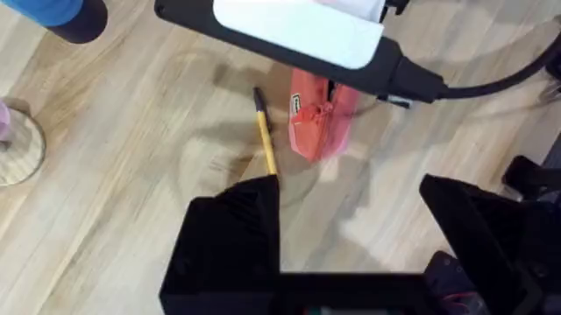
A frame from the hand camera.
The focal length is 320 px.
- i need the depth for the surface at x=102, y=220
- 17in
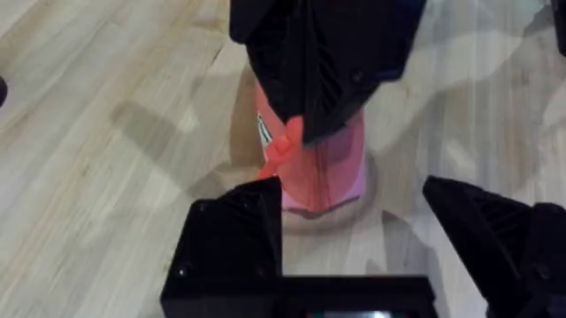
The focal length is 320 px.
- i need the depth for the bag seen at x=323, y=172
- 9in
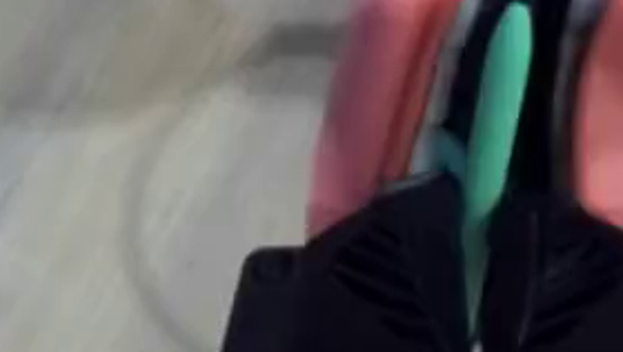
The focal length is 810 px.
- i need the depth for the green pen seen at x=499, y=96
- 7in
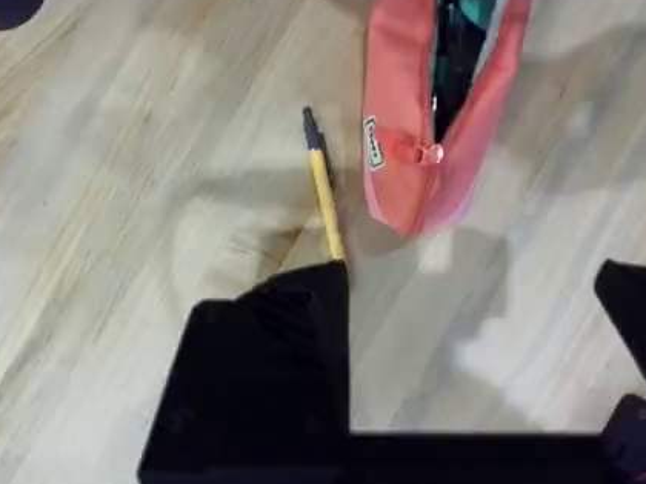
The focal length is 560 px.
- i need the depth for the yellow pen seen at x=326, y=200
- 17in
